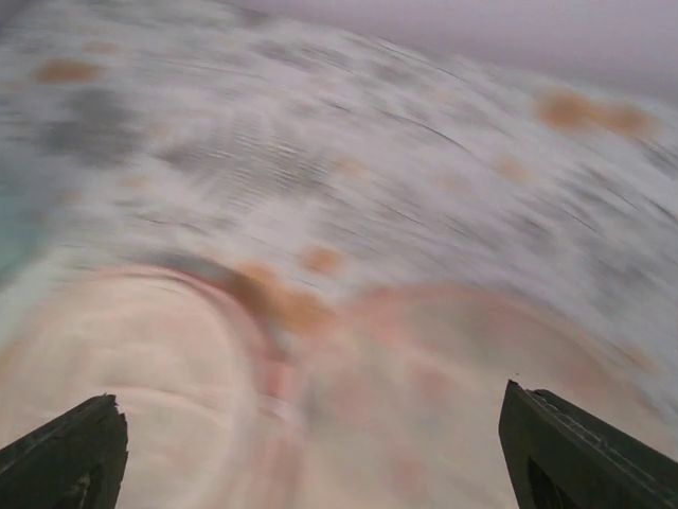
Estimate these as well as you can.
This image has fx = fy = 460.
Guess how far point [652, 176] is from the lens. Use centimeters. 30.6
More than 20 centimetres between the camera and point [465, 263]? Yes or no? yes
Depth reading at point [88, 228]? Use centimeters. 35.5
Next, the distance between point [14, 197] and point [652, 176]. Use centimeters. 49.8
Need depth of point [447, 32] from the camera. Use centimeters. 39.1
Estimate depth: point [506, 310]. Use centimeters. 27.7
